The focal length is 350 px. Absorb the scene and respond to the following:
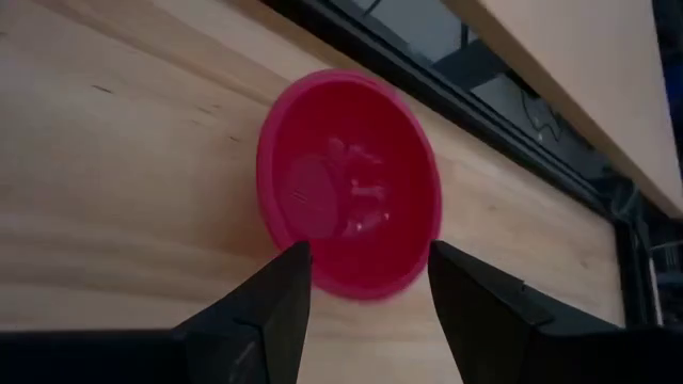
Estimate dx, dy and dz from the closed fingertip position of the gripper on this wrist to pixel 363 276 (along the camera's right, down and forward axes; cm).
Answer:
(0.0, 2.2, 6.6)

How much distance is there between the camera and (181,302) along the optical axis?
0.536ft

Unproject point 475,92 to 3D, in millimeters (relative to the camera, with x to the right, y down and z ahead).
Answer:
(135, -106, 353)

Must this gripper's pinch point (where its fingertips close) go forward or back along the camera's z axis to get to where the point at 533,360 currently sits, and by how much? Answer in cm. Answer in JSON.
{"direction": "back", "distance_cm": 5.3}

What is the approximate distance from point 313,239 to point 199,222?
0.060 meters

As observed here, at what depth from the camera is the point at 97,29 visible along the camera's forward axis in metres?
0.160

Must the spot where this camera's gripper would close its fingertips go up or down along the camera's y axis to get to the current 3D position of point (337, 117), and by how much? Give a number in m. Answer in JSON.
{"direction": "up", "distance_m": 0.063}

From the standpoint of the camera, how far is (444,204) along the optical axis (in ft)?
0.987

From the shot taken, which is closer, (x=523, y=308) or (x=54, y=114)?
(x=523, y=308)

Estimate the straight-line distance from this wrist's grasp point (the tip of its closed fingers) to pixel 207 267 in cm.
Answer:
10.2

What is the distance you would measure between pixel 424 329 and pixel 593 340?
0.765 feet

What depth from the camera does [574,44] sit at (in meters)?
0.475

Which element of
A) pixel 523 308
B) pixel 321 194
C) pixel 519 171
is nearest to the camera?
pixel 523 308

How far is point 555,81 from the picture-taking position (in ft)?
1.356

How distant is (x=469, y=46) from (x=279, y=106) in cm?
28.5

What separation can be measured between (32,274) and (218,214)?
7.6cm

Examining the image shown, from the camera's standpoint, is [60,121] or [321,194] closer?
[60,121]

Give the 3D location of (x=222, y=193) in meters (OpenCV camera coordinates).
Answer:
(-0.065, -0.001, 0.184)

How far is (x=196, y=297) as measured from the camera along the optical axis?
168 millimetres

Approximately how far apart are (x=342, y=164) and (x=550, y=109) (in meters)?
0.395

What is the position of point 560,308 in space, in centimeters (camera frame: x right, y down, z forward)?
(4.0, 2.1, 6.3)

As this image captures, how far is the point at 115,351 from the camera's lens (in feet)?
0.112

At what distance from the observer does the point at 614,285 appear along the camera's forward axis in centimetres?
54.0

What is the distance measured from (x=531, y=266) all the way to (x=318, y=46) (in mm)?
324

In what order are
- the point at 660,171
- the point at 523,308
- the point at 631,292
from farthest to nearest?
the point at 660,171
the point at 631,292
the point at 523,308

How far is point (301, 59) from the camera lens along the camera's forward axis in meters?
0.231

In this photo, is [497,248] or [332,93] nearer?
[332,93]
